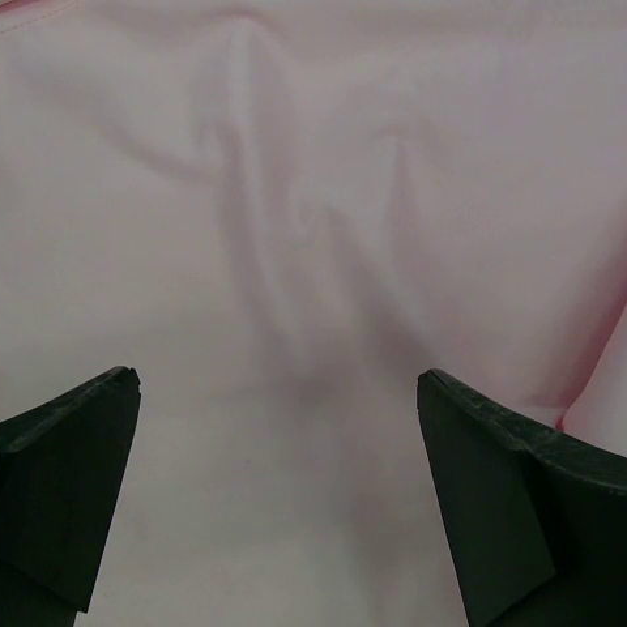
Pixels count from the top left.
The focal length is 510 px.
How close are the fingertips to the cloth at <284, 208>, distance-wise? Tell me briefly. Answer: Measured from the fingertips, the cloth at <284, 208> is 110 mm away.
